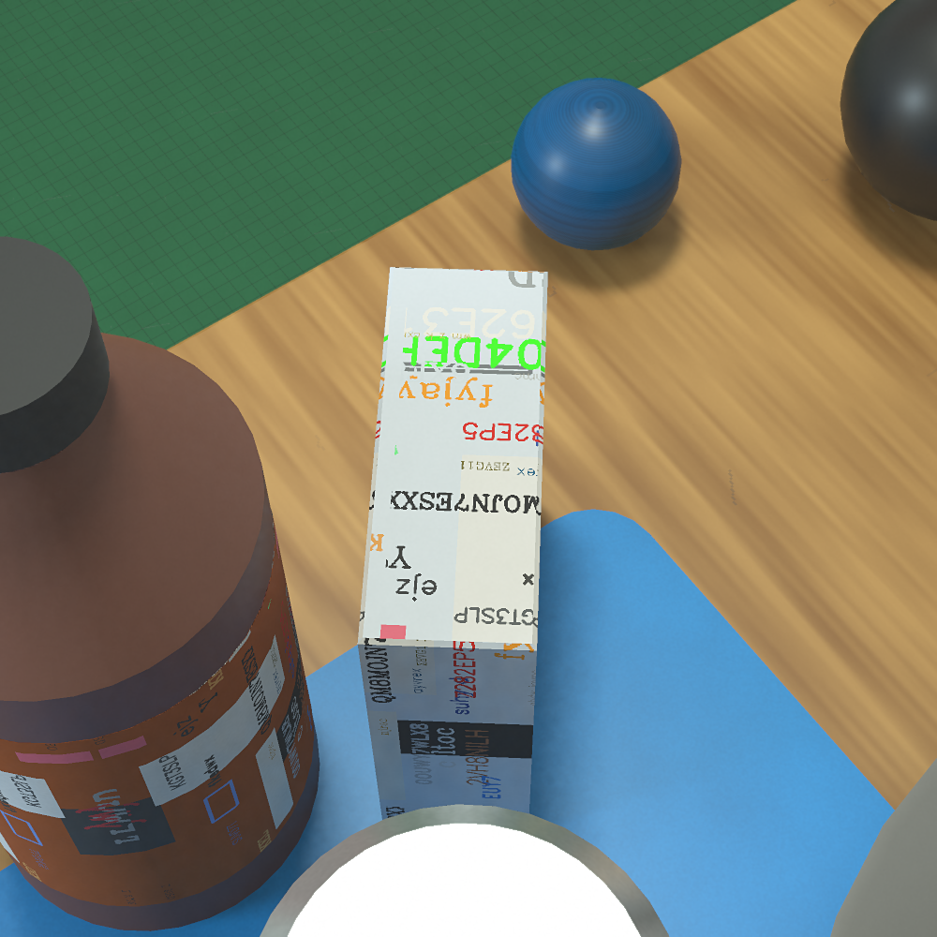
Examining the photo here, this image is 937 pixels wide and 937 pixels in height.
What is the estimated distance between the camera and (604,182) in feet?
1.343

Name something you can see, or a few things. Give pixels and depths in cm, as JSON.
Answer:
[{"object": "box", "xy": [455, 539], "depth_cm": 30.3}]

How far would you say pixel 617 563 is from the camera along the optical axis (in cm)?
39.4

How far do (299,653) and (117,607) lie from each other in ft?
0.256

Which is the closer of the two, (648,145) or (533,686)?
(533,686)

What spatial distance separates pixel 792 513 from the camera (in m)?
0.401

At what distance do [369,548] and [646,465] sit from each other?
4.73 inches

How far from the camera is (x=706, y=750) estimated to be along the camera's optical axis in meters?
0.371

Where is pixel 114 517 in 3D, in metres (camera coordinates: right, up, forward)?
(-0.050, -0.007, 0.256)

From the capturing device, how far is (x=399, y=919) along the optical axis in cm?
21.7

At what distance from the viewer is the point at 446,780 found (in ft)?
1.121

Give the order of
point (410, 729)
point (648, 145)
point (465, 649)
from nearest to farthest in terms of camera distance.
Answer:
point (465, 649) < point (410, 729) < point (648, 145)

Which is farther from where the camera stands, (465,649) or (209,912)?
(209,912)

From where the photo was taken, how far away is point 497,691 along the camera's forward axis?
12.09 inches

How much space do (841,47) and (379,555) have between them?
0.787 ft

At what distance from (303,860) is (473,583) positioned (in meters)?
0.091

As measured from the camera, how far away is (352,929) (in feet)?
0.709

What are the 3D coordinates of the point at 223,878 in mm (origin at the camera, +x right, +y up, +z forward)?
(-46, -77, 341)
